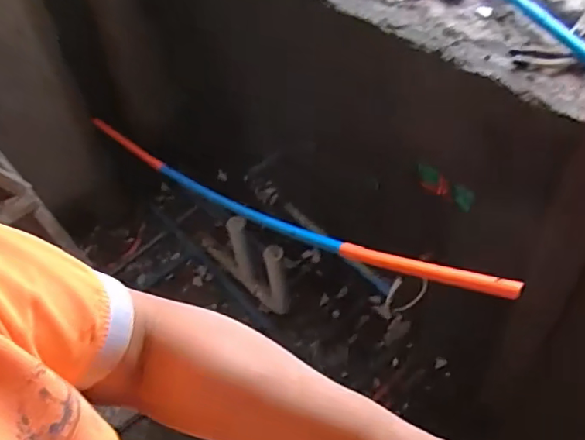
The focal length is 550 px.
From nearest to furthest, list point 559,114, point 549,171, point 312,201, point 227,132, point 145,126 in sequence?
1. point 559,114
2. point 549,171
3. point 312,201
4. point 227,132
5. point 145,126

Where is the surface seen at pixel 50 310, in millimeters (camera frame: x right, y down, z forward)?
(-131, 49, 298)

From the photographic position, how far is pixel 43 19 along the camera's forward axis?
4.333 feet

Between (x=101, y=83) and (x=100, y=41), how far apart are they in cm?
16.0

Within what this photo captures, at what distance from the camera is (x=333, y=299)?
64.59 inches

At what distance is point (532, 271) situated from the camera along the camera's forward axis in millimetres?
1068

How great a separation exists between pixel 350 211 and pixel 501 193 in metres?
0.40

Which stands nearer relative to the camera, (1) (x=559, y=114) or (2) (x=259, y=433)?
(2) (x=259, y=433)

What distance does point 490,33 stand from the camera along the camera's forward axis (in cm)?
92.4

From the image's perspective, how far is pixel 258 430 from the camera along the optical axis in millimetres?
376

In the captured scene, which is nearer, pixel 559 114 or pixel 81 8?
pixel 559 114

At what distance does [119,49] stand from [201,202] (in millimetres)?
522

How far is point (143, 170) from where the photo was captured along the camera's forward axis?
5.887ft

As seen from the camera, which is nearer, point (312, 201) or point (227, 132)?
point (312, 201)

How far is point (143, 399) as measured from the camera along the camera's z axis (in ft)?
1.25

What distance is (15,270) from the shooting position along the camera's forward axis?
0.961ft

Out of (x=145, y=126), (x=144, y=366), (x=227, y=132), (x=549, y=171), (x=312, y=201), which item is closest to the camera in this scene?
(x=144, y=366)

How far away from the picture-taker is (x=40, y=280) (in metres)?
0.30

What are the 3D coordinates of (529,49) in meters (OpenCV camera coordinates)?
(0.379, -0.272, 0.879)

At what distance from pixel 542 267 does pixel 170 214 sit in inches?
46.60

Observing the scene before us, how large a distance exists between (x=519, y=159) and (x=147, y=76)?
1078 millimetres

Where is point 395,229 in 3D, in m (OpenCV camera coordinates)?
(0.238, 0.022, 1.268)
